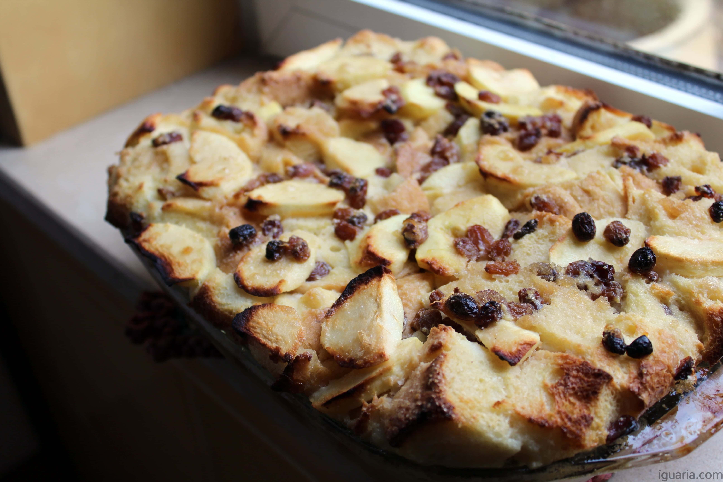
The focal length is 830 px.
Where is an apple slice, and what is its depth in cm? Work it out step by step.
Location: (364, 321)
Edge pixels: (345, 366), (387, 268)
Size in the image = sqrt((387 - 345)^2 + (366 - 268)^2) = 107 px
Physical size ≈ 3.7 cm
Distance from the camera = focal length * physical size / size in the image = 830 * 3.7 / 107 = 28.7 cm
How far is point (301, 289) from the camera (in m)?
0.316
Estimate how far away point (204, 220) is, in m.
0.353
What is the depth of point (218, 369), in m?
0.372
